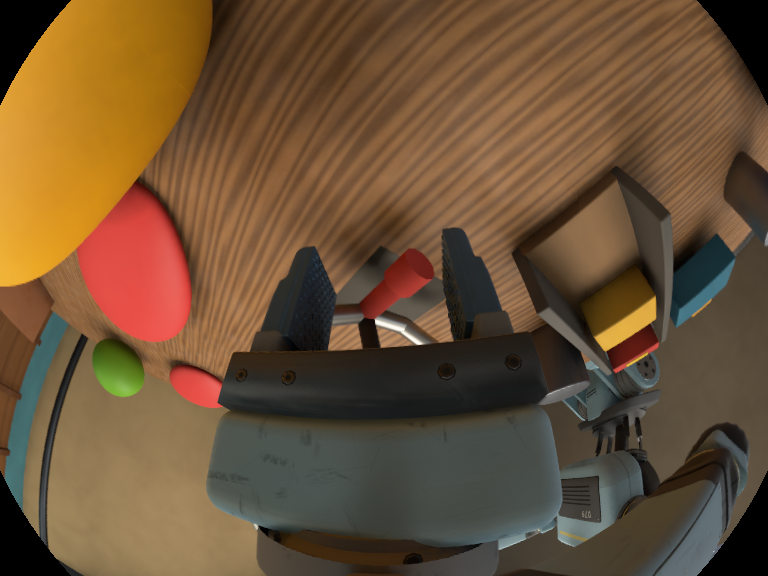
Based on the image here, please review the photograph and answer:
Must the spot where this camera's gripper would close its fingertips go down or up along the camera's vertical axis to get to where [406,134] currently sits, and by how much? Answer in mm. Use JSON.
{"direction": "up", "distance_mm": 86}

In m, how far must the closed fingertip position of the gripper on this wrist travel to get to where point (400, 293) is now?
0.058

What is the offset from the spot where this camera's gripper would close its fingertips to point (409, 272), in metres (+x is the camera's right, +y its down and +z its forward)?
(0.018, 0.001, 0.041)

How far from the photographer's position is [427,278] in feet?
0.575

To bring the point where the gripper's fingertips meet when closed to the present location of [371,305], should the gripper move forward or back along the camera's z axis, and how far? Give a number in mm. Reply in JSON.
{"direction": "forward", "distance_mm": 75}

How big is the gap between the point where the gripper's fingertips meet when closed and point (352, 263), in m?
0.103

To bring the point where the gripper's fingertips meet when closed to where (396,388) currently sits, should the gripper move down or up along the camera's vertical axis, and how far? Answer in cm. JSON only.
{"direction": "down", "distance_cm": 3.6}

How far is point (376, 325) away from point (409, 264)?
8.0 centimetres

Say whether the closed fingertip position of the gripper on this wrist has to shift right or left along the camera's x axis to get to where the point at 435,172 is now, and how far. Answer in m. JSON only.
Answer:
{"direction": "right", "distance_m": 0.036}

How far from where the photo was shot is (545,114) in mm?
119

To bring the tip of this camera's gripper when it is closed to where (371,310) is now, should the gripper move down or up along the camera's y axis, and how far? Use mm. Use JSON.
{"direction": "down", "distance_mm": 30}

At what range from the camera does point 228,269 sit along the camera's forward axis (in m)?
0.236

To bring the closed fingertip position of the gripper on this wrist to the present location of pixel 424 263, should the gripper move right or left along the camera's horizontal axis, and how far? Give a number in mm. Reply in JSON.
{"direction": "right", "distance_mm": 30}

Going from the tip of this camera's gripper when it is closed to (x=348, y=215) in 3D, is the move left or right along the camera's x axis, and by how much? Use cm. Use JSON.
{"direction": "left", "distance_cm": 2.7}

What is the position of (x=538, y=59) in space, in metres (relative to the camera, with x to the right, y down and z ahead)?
(0.095, -0.140, 0.091)

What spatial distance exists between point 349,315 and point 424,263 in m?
0.073

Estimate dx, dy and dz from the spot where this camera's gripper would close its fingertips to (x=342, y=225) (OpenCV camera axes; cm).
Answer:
(-3.3, -3.8, 6.7)

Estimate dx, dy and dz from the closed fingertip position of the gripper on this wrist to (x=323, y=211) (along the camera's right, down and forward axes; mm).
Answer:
(-46, -47, 57)

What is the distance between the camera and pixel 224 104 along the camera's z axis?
0.117m
